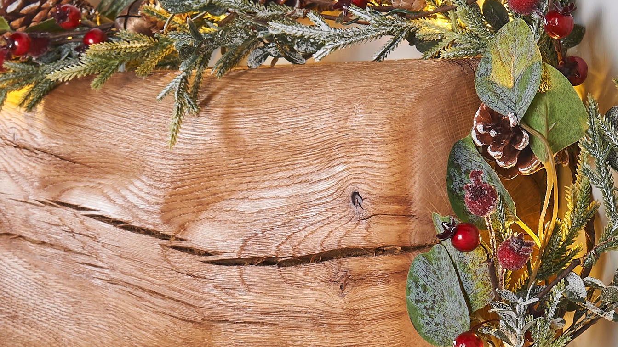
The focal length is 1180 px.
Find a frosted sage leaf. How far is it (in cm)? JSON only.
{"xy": [510, 70], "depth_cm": 57.4}
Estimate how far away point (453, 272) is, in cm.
59.1
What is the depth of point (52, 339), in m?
0.737
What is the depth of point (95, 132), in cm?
71.0
